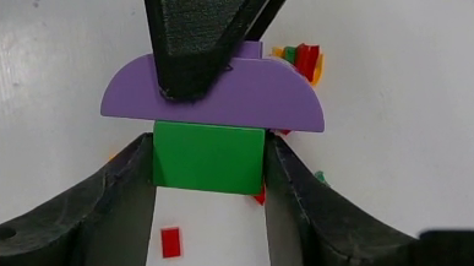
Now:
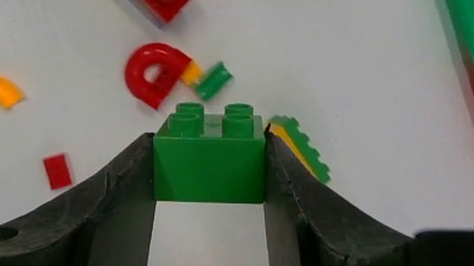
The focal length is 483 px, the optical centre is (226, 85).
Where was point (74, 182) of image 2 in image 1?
[182, 254]
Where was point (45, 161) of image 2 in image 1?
[163, 231]
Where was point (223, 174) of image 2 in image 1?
moved
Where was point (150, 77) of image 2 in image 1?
hidden
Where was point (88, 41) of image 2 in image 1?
hidden
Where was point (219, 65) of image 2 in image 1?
[320, 175]
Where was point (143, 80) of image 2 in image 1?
hidden
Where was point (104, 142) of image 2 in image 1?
[212, 224]
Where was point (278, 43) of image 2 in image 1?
[372, 163]
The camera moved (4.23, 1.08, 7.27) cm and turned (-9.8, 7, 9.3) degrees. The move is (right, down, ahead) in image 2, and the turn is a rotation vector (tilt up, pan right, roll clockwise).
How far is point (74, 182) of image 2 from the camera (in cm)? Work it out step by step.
Match in image 1: (182, 254)
Lens distortion: small
Without the rotation = (182, 254) rotated by (9.8, -7, -9.3) degrees = (146, 177)
Parallax in x = 146 - 74 = 72 px
Pixels from centre = 146 - 226 = -80 px
Depth = (focal length * move right - pixels from centre * move ahead) / parallax = (483 * 4.23 - (-80) * 7.27) / 72 = (2043.09 - (-581.6)) / 72 = 2624.69 / 72 = 36.5 cm
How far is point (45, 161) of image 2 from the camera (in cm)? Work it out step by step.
Match in image 1: (163, 231)
Lens distortion: small
Without the rotation = (163, 231) rotated by (9.8, -7, -9.3) degrees = (123, 159)
Parallax in x = 123 - 45 = 78 px
Pixels from centre = 123 - 226 = -103 px
Depth = (focal length * move right - pixels from centre * move ahead) / parallax = (483 * 4.23 - (-103) * 7.27) / 78 = (2043.09 - (-748.81)) / 78 = 2791.9 / 78 = 35.8 cm
